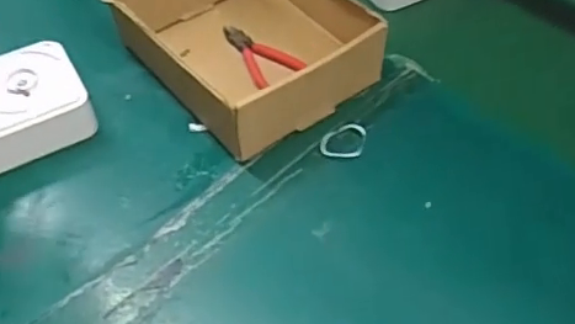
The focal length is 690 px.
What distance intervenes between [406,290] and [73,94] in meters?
0.326

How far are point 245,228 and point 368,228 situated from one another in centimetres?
9.9

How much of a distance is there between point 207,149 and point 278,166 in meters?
0.066

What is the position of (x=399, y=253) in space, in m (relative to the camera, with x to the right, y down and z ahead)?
(0.088, 0.071, 0.543)

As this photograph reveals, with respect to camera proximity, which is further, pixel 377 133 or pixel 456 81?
pixel 456 81

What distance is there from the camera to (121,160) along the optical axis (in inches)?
24.07

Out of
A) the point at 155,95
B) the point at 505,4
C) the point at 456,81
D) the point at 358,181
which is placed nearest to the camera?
the point at 358,181

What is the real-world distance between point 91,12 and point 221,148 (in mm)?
242

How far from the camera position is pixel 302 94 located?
590 mm

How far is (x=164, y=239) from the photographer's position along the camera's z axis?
21.95 inches

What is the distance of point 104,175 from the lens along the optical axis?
1.978ft

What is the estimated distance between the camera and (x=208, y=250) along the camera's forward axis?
55.0 cm

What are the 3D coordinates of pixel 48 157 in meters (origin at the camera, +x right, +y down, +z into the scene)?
(-0.209, -0.005, 0.618)

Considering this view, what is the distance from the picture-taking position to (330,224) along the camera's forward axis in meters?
0.561

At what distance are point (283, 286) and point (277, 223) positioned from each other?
56mm

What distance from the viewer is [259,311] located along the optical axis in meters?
0.514

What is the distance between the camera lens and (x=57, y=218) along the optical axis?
57.8cm

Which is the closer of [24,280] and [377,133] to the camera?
[24,280]

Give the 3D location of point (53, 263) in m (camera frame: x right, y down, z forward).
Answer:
(-0.181, 0.078, 0.551)

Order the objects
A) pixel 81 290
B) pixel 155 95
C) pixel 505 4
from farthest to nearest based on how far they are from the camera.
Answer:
pixel 505 4, pixel 155 95, pixel 81 290

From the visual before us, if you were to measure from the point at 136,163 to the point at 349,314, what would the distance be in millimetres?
229

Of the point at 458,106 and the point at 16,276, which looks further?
the point at 458,106

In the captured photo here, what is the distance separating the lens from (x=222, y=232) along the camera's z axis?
56.0 centimetres
